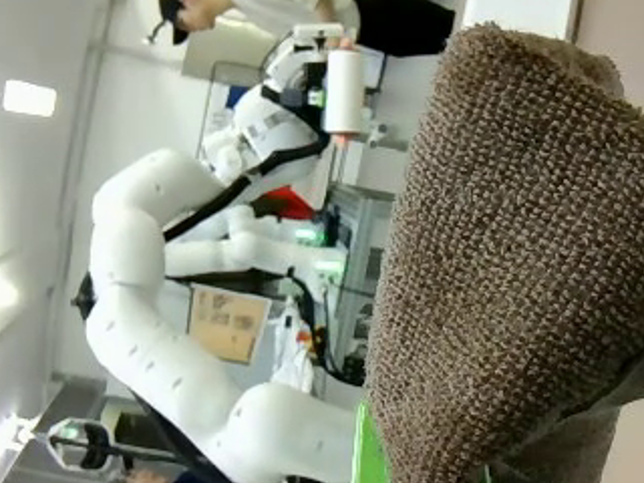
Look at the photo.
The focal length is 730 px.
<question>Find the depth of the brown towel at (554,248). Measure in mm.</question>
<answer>It's 97 mm away.</answer>
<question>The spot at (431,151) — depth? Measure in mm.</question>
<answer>Maybe 107 mm.</answer>
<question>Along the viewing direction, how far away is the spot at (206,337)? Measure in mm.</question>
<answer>The camera is 3335 mm from the spot at (206,337).</answer>
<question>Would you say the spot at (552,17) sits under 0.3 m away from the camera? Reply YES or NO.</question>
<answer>NO</answer>
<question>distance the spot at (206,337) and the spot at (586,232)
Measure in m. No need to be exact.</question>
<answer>3.32 m or so.</answer>
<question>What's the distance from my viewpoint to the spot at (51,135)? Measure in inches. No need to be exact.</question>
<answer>Roughly 185 in from the viewpoint.</answer>
